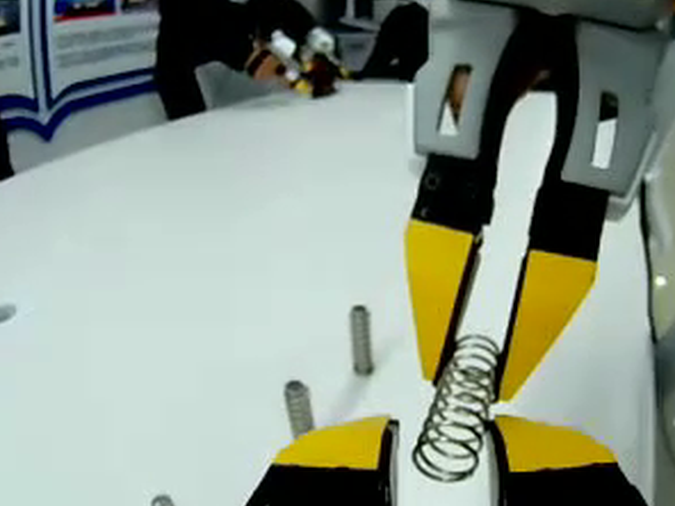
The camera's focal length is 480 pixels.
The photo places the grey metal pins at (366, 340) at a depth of 34.7 cm.
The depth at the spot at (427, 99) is 14.5 cm.
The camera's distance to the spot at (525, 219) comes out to 59.2 cm.
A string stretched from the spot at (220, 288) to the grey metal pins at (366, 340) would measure 20.0 cm.
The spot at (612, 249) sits 49.8 cm from the camera.
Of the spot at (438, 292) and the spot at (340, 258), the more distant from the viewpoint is the spot at (340, 258).
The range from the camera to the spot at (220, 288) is 48.7 cm.
